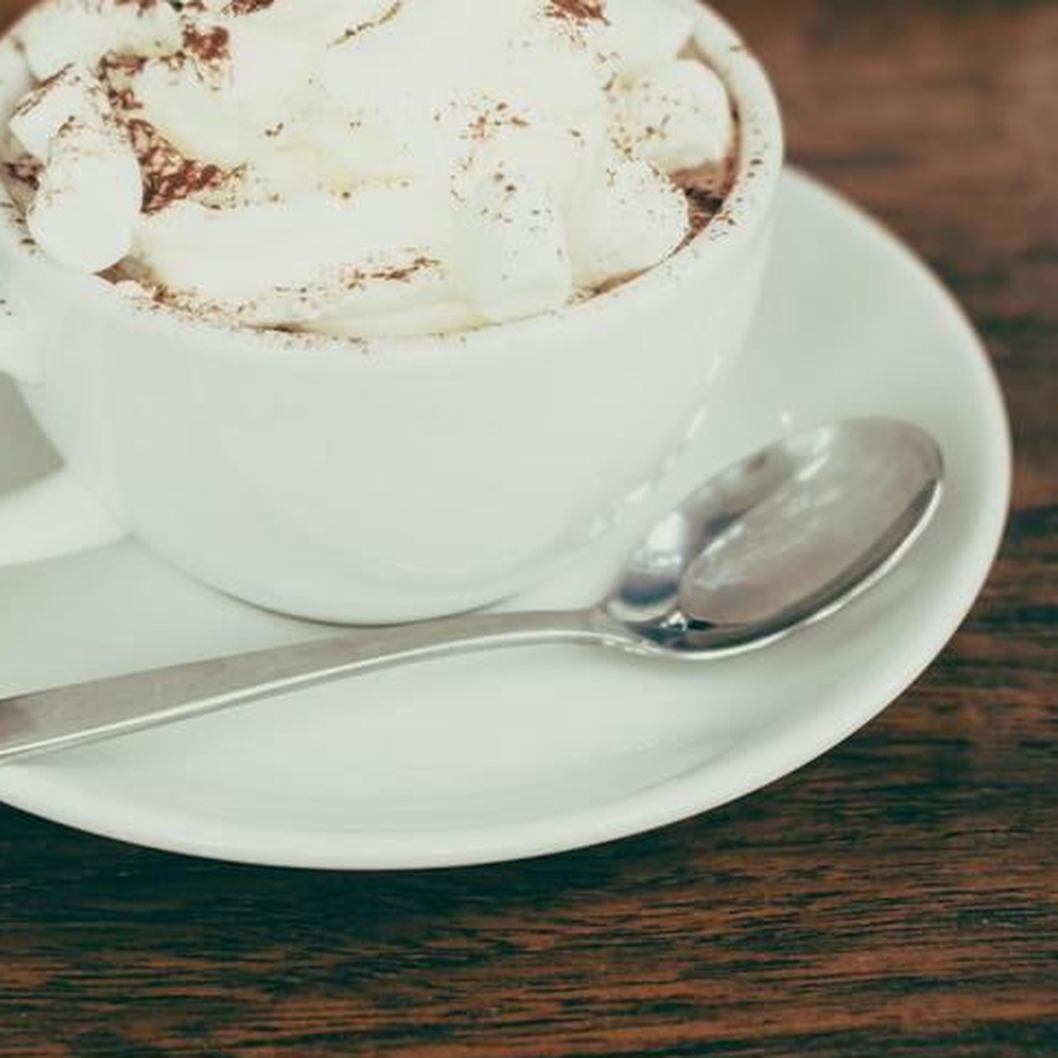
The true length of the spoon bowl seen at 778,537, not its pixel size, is 4 cm.
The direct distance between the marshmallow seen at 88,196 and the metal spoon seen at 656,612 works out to 8 cm.
